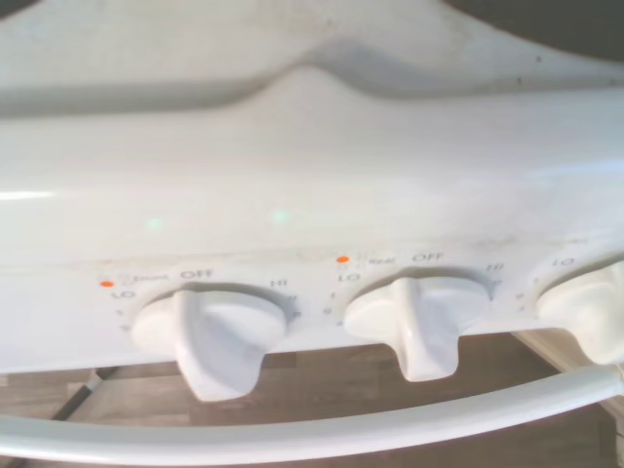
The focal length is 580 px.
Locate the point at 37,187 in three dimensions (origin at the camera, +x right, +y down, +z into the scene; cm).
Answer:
(-6.8, -1.2, 14.2)

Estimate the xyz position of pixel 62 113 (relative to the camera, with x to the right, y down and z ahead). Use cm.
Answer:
(-6.4, -3.1, 14.7)

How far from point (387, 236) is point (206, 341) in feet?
0.21

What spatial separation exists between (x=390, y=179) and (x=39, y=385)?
1.06 m

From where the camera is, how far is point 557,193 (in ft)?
0.52

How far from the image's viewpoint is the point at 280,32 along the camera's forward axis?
6.21 inches

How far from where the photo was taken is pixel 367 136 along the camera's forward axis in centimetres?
14.7

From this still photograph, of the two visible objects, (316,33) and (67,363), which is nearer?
(316,33)

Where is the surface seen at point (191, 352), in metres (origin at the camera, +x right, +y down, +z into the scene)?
(-0.038, 0.034, 0.172)

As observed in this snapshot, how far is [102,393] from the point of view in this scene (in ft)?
3.40

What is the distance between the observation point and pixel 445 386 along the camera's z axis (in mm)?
1086

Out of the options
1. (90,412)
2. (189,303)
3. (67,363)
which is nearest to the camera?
(189,303)

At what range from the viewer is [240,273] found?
177mm

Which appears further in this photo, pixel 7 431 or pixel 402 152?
pixel 7 431

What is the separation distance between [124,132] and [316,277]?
73 millimetres

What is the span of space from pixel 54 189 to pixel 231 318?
0.216ft

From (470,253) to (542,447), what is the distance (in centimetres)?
107.4

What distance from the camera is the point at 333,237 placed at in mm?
164

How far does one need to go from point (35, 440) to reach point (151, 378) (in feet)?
2.61

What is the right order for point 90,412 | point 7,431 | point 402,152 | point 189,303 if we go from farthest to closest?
point 90,412 → point 7,431 → point 189,303 → point 402,152

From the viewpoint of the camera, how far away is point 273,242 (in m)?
0.16

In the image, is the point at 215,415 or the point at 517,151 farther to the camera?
the point at 215,415

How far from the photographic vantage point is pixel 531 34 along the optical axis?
16.2 centimetres
